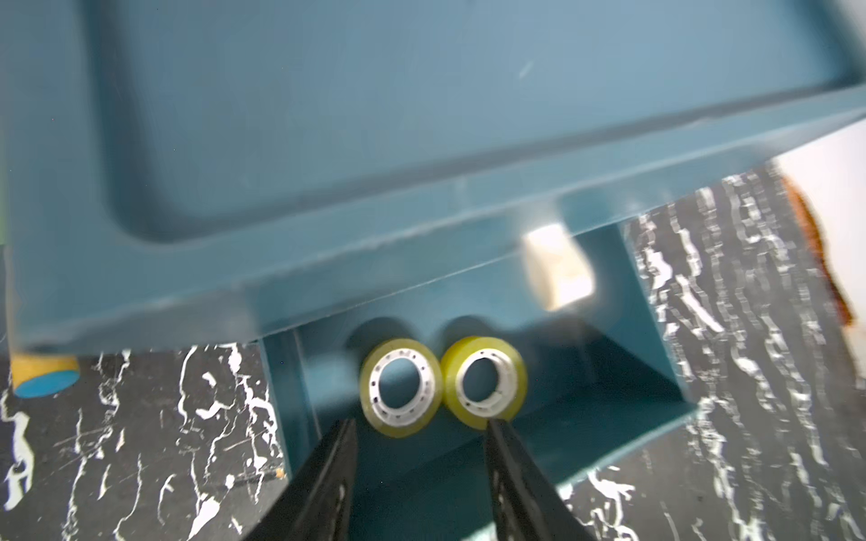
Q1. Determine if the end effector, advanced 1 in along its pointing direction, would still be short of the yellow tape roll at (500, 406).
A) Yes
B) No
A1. A

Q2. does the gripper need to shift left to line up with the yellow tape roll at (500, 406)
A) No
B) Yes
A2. A

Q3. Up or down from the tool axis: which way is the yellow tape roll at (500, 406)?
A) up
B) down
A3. B

